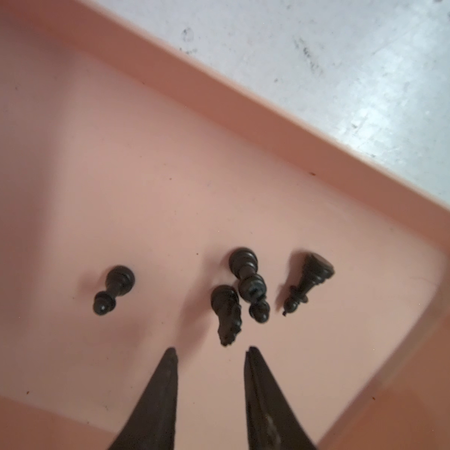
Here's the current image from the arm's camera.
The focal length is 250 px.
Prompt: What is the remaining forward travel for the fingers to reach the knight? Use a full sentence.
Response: In the gripper's forward direction, the gap from the tips to the knight measures 1.9 cm.

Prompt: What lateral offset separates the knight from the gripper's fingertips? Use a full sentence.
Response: The side offset from the fingertips to the knight works out to 0.8 cm to the right.

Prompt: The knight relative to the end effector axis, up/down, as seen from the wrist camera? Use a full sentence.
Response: According to the wrist camera, the knight sits relative to the claw's center line at 0.6 cm up.

